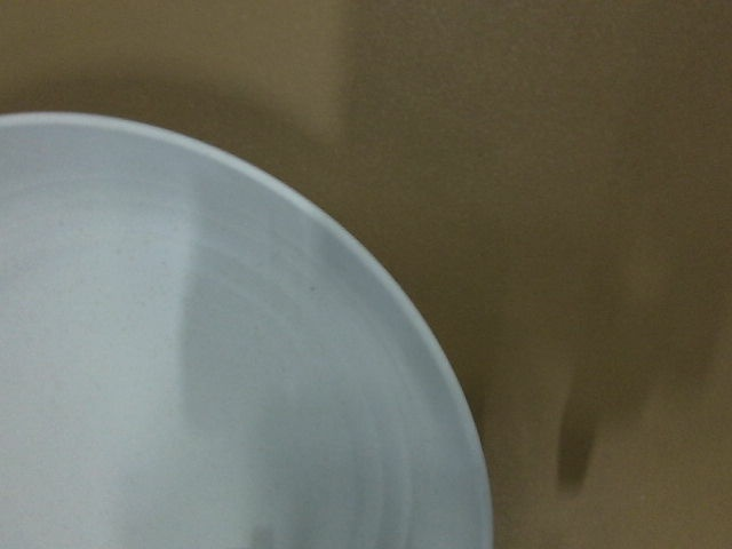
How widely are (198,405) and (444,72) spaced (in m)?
0.124

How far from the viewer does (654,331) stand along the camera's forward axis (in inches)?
6.09

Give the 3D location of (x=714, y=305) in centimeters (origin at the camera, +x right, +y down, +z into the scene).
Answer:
(10.0, 1.0, 15.2)

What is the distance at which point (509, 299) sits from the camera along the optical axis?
0.516 ft

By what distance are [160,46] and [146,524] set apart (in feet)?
0.494

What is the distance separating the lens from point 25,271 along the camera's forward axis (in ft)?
0.528

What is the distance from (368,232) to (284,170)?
0.102 feet

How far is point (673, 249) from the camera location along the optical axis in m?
0.150

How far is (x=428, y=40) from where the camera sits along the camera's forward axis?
14.7 centimetres

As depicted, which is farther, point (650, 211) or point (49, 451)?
point (49, 451)

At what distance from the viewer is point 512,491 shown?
0.551 ft

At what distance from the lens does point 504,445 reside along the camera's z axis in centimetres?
16.6

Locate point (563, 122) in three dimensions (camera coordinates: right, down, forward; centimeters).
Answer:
(5.5, -4.2, 14.7)

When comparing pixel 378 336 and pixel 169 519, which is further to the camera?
pixel 169 519

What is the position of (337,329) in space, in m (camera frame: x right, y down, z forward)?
(-0.008, 0.016, 0.152)

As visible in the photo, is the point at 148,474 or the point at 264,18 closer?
the point at 264,18

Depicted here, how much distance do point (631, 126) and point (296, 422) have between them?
0.129 m

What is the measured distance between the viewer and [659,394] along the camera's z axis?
0.518 ft

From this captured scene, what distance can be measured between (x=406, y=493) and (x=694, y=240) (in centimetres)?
11.0

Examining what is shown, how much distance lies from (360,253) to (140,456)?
0.104 metres

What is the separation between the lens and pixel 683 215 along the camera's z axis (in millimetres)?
149
